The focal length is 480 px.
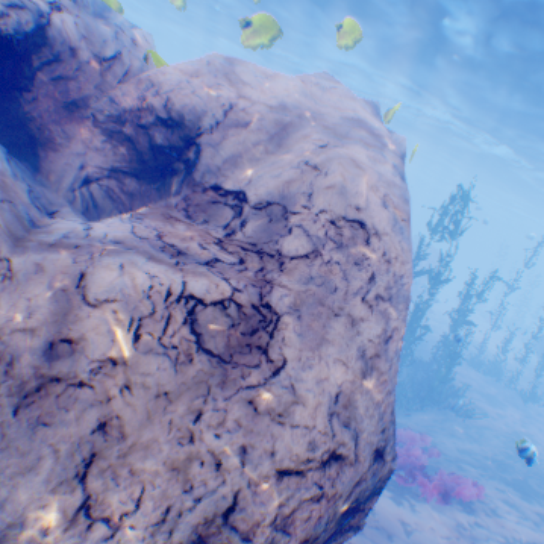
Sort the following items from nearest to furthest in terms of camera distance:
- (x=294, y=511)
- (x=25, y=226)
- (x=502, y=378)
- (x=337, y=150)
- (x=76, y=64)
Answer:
(x=294, y=511) → (x=25, y=226) → (x=337, y=150) → (x=76, y=64) → (x=502, y=378)

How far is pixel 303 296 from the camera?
4.73m

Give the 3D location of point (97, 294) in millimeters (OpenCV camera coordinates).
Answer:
(-1399, 190, 4158)

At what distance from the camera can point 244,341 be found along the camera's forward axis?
458 centimetres

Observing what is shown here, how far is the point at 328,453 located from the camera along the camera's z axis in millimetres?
4281

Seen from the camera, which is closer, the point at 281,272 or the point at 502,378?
the point at 281,272

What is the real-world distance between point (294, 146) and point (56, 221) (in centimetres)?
269

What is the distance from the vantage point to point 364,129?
6.25m

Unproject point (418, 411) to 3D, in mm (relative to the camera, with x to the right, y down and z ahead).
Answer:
(5627, 5289, 17780)

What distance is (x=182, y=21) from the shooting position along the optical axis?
4178 centimetres

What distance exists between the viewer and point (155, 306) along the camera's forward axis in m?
4.28

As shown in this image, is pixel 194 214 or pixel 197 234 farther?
pixel 194 214

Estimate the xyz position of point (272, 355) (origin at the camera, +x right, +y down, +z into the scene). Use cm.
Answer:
(2, 76, 445)

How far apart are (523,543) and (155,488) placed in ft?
33.2

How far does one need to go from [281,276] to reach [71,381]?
6.71 ft

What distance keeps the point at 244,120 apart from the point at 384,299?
2813 mm

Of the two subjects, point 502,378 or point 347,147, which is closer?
point 347,147

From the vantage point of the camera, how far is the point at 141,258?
4.47 meters

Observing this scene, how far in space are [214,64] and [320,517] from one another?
5.56 m

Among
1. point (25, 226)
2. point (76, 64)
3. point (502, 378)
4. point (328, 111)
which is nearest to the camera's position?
point (25, 226)

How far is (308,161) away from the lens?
5453 millimetres

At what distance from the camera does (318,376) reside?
14.4ft

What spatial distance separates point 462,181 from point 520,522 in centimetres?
5387
